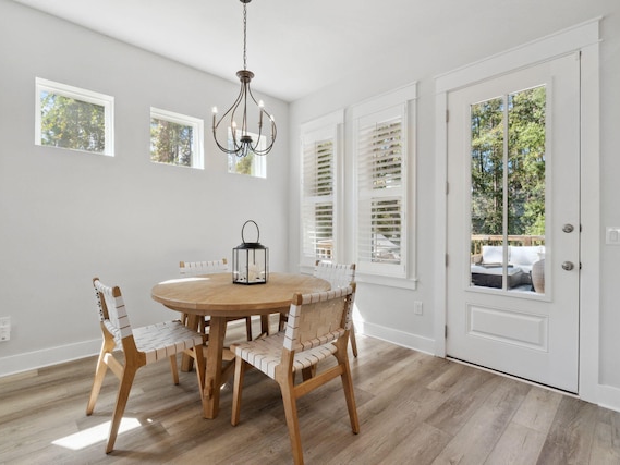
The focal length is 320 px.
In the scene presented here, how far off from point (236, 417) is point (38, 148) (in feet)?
8.27

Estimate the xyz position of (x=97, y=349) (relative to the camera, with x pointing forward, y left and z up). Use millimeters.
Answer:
(2729, 1876, -1027)

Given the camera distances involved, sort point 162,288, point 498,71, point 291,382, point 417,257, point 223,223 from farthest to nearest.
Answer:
point 223,223 > point 417,257 > point 498,71 > point 162,288 > point 291,382

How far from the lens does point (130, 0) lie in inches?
91.0

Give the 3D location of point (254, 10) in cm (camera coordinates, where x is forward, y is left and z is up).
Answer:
(243, 43, 172)

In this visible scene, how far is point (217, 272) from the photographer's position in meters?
2.89

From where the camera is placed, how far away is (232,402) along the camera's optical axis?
196 cm

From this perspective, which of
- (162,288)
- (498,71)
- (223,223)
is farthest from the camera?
(223,223)

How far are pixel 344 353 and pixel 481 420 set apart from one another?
92 centimetres

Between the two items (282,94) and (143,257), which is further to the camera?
(282,94)

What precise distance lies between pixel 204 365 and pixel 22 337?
1.62m

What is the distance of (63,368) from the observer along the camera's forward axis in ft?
7.98

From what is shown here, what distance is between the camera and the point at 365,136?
3336 millimetres

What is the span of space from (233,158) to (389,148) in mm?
1783

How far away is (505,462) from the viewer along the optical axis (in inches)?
61.0

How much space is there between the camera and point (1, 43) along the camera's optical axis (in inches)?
89.5

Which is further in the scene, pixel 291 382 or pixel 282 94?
pixel 282 94

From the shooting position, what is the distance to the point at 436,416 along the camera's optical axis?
1906 mm

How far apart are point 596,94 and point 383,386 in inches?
93.2

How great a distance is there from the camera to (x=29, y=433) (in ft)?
5.45

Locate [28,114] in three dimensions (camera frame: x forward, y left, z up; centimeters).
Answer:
(240, 219, 92)

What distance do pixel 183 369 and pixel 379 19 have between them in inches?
128

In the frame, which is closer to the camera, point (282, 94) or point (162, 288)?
point (162, 288)
